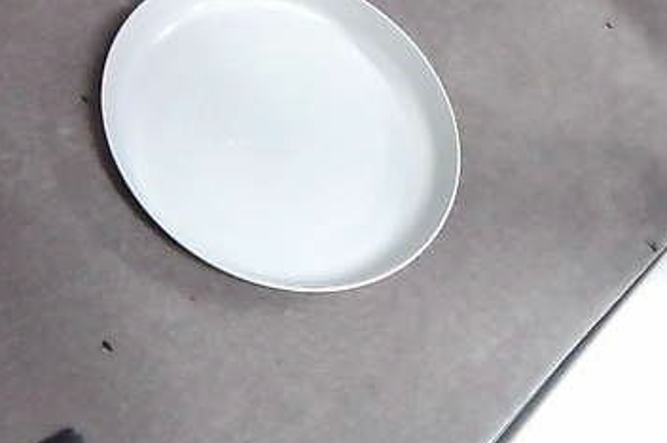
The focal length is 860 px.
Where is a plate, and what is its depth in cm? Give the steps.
Position in the image: (281, 122)
Opposite edges: (112, 44), (448, 212)
Apparent size = √((448 - 112)² + (212 - 44)²) = 376 px
Real size ≈ 18.8 cm
Depth = focal length · real size / apparent size = 860 · 18.8 / 376 = 43.0 cm
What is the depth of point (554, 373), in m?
0.466
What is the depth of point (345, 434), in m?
0.402
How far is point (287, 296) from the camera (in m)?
0.417
